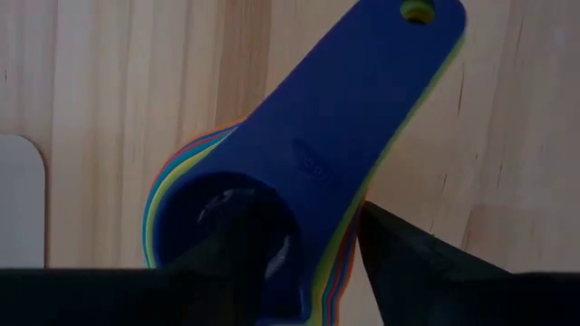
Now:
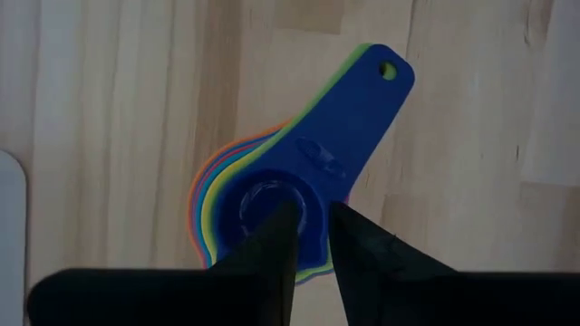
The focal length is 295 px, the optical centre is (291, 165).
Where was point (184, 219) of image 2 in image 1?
hidden
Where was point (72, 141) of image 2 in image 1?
[88, 129]
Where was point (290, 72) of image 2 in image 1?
hidden
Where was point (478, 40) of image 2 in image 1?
out of view
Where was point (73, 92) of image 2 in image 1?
[88, 73]
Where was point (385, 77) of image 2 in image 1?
moved
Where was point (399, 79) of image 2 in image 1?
moved
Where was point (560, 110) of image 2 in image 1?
out of view
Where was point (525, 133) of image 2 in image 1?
out of view
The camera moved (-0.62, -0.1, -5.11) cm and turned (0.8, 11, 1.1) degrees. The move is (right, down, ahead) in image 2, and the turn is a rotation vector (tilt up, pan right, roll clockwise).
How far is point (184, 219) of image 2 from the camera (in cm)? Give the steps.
Same point in image 1: hidden, so can't triangulate
Estimated depth ≈ 21.1 cm
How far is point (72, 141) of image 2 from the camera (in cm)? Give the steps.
Same point in image 1: (88, 129)
Lens distortion: small
With the camera's turn undone = (88, 129) rotated by (-0.8, -11, -1.1) degrees = (-10, 132)
Disparity in x = -10 - 72 = -82 px
Pixels from centre = -10 - 291 = -301 px
Depth = (focal length · move right - pixels from centre · move ahead) / disparity = (295 · (-0.62) - (-301) · (-5.11)) / (-82) = (-182.9 - 1538.11) / (-82) = -1721.01 / (-82) = 21.0 cm
